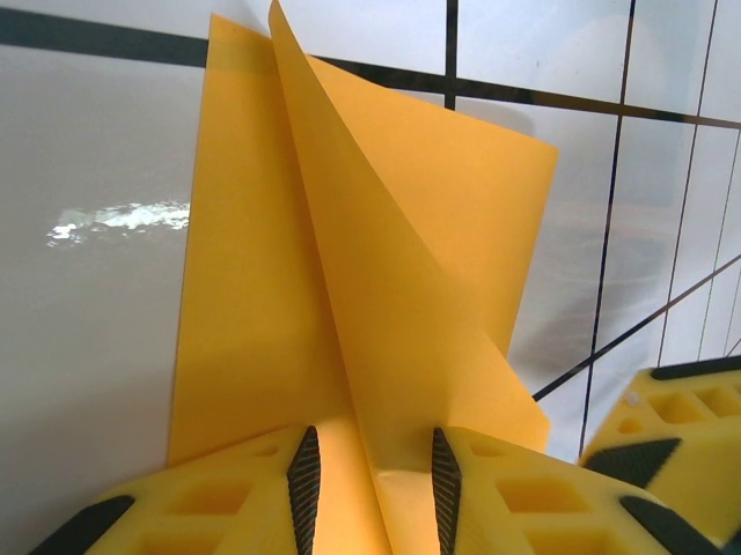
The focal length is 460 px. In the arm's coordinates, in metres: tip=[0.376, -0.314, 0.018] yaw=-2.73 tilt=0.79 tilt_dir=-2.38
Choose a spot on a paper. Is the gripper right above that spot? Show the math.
Paper: pixel (382, 266)
Spot straight below the gripper: (351, 432)
Offset right in the image ~ 0.002 m
Offset up in the image ~ 0.037 m
Image right, in the arm's axes = (cos(yaw), sin(yaw)) = (cos(-2.73), sin(-2.73)) = (-0.916, -0.400)
Image up, in the arm's axes = (-sin(yaw), cos(yaw)) = (0.400, -0.916)
Move = offset right * image right + offset up * image up = 0.002 * (-0.916, -0.400) + 0.037 * (0.400, -0.916) = (0.013, -0.035) m
Target = tip + move = (0.376, -0.314) + (0.013, -0.035) = (0.389, -0.349) m
Length of the move = sqrt(0.013**2 + (-0.035)**2) = 0.037 m
Lined up (within 0.02 m)? 0.037 >= 0.02, so no
